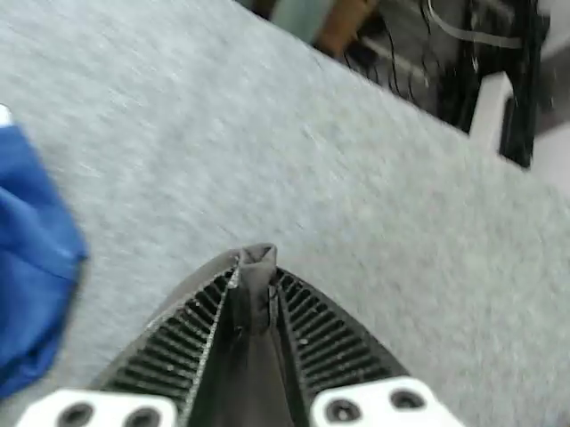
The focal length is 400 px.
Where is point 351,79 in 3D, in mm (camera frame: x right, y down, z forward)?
(69, -119, 373)

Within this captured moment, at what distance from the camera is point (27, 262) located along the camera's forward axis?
24.4 cm

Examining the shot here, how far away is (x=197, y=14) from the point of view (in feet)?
1.125

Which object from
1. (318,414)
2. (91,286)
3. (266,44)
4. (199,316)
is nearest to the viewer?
(318,414)

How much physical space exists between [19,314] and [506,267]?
38.7 centimetres

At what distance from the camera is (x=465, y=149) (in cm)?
39.3

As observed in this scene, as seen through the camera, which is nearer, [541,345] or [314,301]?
[314,301]

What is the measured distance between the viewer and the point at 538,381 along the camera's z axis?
355mm

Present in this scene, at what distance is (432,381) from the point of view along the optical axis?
1.071ft

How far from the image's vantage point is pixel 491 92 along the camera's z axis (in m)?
1.294

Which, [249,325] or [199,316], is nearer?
[199,316]

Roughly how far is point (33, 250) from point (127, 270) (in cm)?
6.0

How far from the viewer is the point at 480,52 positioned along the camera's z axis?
1488 mm

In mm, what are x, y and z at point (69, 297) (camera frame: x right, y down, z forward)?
(-135, 58, 267)

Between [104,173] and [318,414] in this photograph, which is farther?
[104,173]

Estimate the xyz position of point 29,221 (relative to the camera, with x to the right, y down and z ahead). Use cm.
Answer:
(-14.5, 0.7, 24.1)

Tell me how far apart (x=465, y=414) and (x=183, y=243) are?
0.864 feet

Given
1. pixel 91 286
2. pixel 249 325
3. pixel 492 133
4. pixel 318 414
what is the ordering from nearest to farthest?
1. pixel 318 414
2. pixel 249 325
3. pixel 91 286
4. pixel 492 133

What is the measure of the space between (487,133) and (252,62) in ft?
3.466

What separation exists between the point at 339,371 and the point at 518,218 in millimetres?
377

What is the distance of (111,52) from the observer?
12.42 inches

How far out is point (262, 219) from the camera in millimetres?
318

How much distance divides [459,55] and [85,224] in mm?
1583
